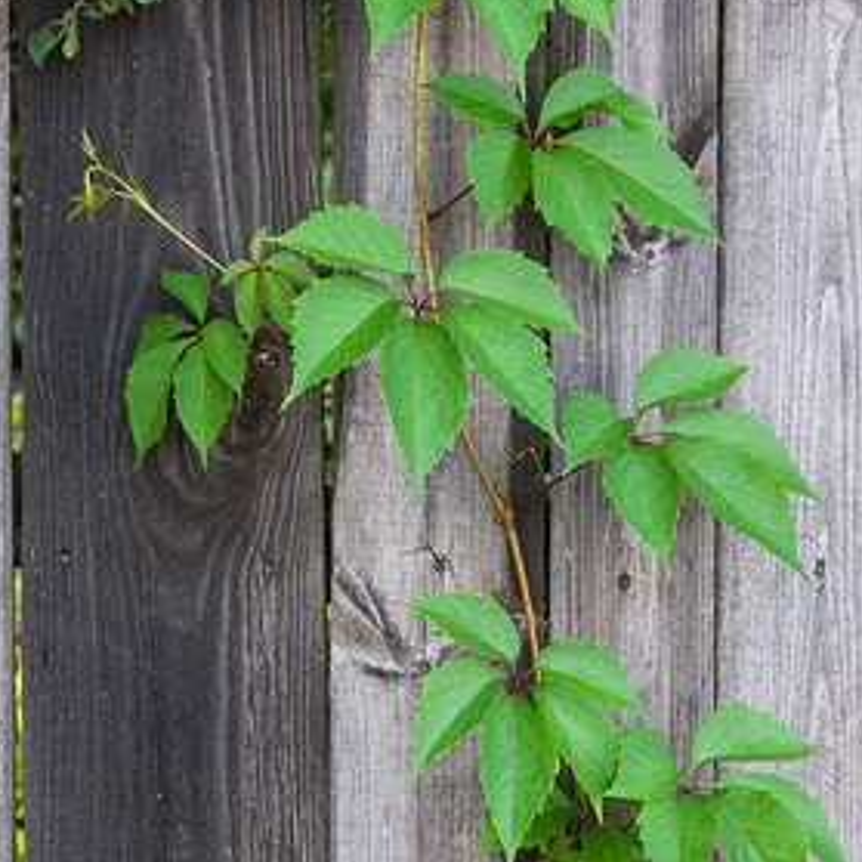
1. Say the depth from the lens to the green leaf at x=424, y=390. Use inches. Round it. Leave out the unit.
46
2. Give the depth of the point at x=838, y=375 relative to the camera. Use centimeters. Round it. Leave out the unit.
128
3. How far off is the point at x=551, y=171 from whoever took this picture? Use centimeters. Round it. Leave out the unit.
121
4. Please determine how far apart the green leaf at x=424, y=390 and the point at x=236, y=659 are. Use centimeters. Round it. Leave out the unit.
19
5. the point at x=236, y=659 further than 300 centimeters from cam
no
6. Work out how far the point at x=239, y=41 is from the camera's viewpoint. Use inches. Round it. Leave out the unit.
50
